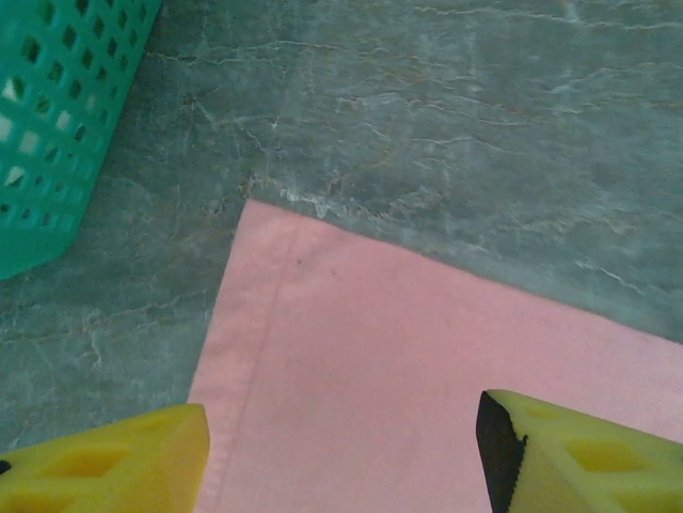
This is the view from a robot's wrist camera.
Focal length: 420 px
1. As pictured, are the gripper fingers to the right or the left of the basket near (72,52)?
right
2. Along the camera's axes, how far is it from the pink cloth near (354,350) to the basket near (72,52) in each of left/right, up/down and forward/back? In millimeters, please. A rough figure will do.
85 left, 98 up, 52 back
